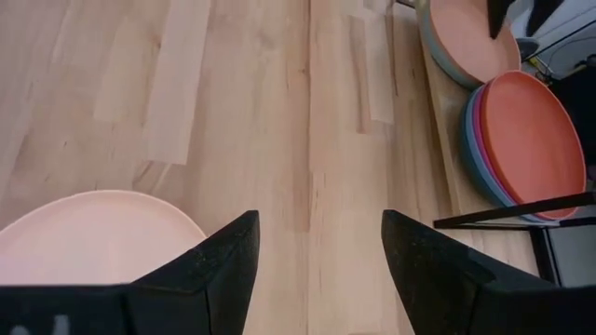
**I want to know how far the tan plate located at (x=467, y=33) is from the camera.**
48.5 centimetres.

**Point (x=560, y=180) from the tan plate located at (x=467, y=33), distance?**
26.2 centimetres.

**How far does point (x=560, y=180) lie from the point of view of this shot?**
40.8 centimetres.

**Point (x=480, y=97) vs point (x=65, y=244), which is nearer the lens?**
Point (x=65, y=244).

**Checking: how far is point (x=478, y=217) from my camera right now?**
35.0 centimetres.

